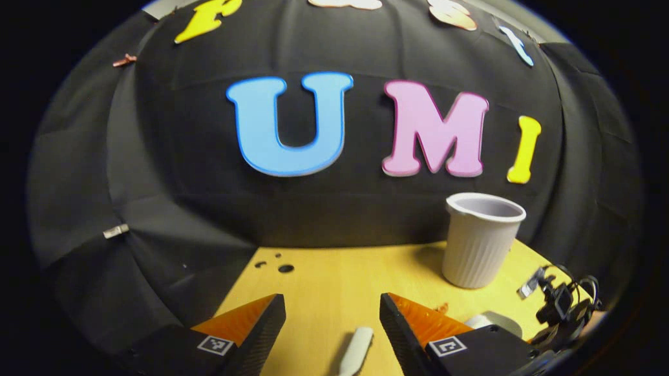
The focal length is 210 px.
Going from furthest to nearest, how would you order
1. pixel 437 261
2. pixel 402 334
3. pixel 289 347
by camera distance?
1. pixel 437 261
2. pixel 289 347
3. pixel 402 334

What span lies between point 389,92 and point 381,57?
113 mm

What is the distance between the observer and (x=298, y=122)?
0.488m

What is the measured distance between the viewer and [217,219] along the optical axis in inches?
23.02

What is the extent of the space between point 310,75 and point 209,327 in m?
0.545

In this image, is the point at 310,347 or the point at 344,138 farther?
the point at 344,138

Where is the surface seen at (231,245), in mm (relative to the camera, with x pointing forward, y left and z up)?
(630, 361, -221)

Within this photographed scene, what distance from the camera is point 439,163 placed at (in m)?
0.548

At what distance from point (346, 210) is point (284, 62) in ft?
1.642

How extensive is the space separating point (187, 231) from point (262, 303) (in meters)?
0.628

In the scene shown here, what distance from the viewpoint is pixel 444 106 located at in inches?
19.02

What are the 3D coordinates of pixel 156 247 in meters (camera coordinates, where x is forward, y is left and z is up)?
(0.462, 0.585, -0.206)

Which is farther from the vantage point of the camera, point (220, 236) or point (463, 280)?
point (220, 236)

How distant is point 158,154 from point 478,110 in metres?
1.005

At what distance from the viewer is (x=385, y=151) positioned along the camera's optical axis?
536 mm

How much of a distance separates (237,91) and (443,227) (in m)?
0.801

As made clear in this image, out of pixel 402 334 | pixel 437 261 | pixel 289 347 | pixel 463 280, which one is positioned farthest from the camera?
pixel 437 261

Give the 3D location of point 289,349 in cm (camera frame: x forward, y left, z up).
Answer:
(29.5, 9.0, -37.6)

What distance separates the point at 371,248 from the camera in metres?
0.719

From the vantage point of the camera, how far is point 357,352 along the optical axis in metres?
0.254

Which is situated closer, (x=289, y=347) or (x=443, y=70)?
(x=289, y=347)

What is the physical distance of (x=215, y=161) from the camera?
0.514 meters

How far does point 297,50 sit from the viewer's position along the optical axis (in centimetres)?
40.7
